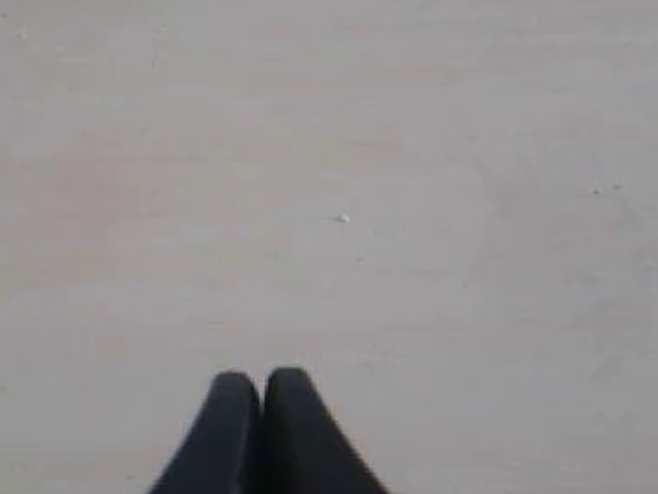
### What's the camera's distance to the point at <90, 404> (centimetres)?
The depth is 33.9 centimetres.

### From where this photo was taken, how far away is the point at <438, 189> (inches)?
17.5 inches, roughly.

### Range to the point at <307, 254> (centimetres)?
Its depth is about 40.6 centimetres.

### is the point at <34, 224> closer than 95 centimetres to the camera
yep

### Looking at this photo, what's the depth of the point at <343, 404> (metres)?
0.341 metres or so.

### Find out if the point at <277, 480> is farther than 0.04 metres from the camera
yep

